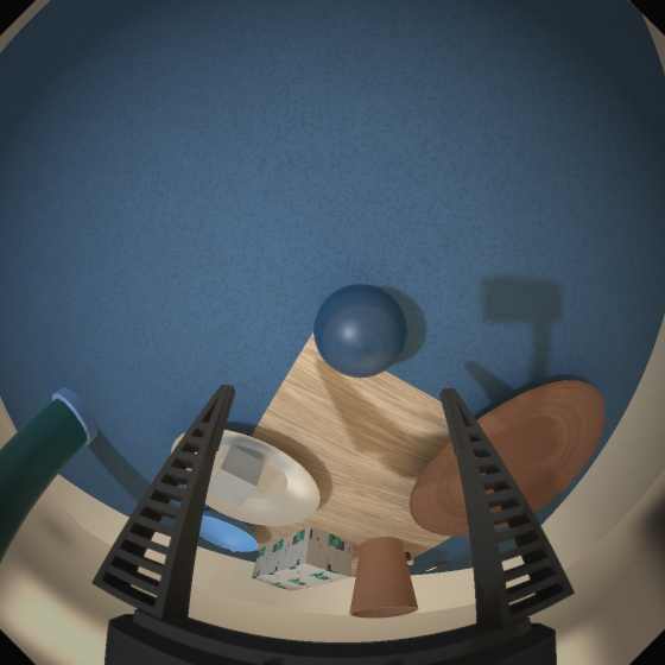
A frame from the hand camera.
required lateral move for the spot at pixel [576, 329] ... Right.
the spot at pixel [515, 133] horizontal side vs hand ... Right.
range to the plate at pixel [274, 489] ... 27 cm.
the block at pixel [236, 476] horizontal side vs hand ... Left.
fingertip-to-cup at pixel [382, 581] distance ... 30 cm.
